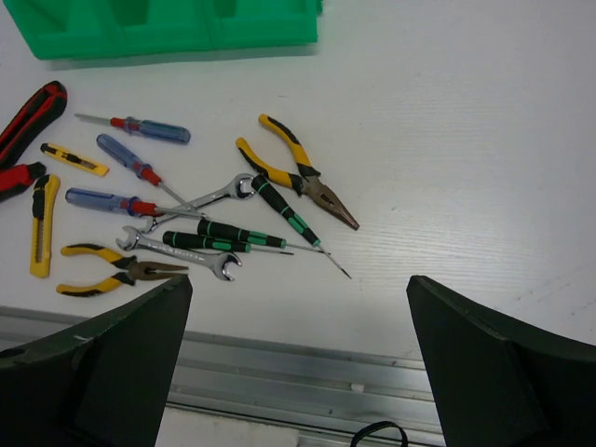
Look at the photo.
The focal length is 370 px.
Which way would a fan aimed from the dark screwdriver located at (274, 199) at the blue screwdriver located at (158, 130) push the air, left or right as seen by the camera?
Left
In a left-right mirrored copy of the photo, which side of the yellow box cutter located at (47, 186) is the blue screwdriver located at (158, 130) on, right or left?
Left
Suppose the image is cut down the middle and the two halves trade places. Would the yellow box cutter then sit in the right-hand half?
Yes
